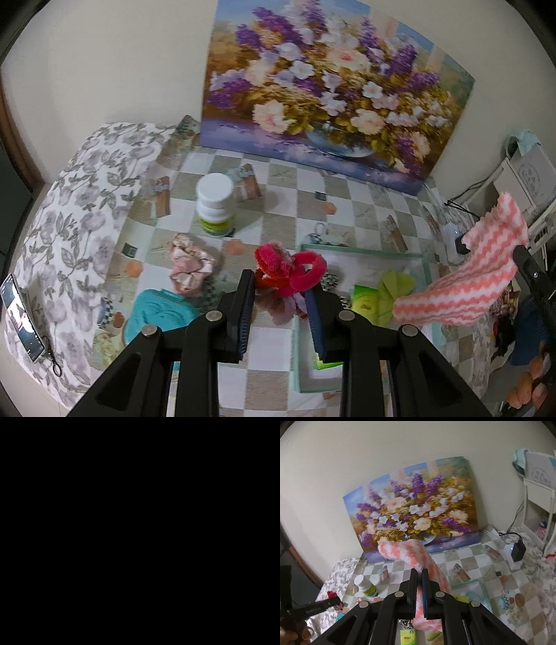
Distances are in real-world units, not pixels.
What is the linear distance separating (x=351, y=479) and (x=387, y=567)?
19.21 inches

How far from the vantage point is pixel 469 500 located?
433mm

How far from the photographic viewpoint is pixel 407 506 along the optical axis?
1.549 feet

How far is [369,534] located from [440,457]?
488mm

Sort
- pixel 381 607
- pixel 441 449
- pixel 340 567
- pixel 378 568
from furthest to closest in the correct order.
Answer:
pixel 340 567, pixel 378 568, pixel 441 449, pixel 381 607

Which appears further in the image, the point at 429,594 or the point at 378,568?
the point at 378,568

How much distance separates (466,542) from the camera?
49.5 centimetres

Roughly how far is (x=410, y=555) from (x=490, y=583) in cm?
35.0

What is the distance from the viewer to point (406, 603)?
69 mm

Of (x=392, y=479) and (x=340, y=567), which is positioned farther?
(x=340, y=567)

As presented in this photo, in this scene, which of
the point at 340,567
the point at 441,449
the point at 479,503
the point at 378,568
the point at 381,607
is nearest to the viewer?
the point at 381,607

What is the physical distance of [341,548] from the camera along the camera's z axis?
702mm

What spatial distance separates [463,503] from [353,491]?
50.0 cm

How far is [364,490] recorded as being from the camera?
0.463 metres

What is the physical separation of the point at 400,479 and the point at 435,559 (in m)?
0.369

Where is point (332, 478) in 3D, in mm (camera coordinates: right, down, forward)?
(-482, -320, 464)

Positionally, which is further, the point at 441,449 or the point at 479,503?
the point at 479,503

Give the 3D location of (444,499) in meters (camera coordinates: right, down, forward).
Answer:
(0.107, -0.137, 0.445)

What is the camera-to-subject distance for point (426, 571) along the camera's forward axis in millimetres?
107

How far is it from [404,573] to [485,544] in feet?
1.280

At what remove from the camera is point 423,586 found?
86 millimetres

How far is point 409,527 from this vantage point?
0.504 metres

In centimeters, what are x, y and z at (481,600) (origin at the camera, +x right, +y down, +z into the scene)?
(18.9, 19.7, 25.9)
